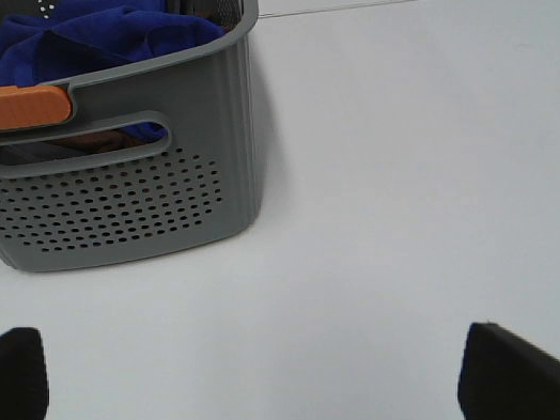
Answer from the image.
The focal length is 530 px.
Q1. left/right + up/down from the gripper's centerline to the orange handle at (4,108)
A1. Left by 13.7 cm, up by 2.7 cm

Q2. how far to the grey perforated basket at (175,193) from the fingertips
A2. About 28.3 cm

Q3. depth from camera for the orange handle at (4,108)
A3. About 29.9 cm

